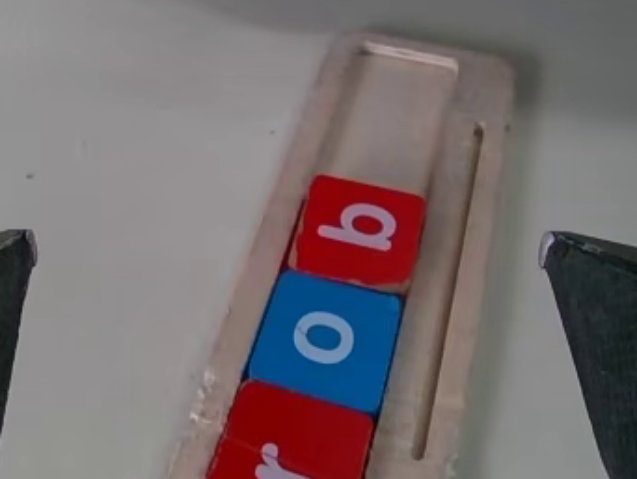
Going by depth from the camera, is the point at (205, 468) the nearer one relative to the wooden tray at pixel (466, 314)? yep
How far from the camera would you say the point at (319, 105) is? 0.223 m
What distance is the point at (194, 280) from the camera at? 0.187 m
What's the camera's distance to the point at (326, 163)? 0.211 m
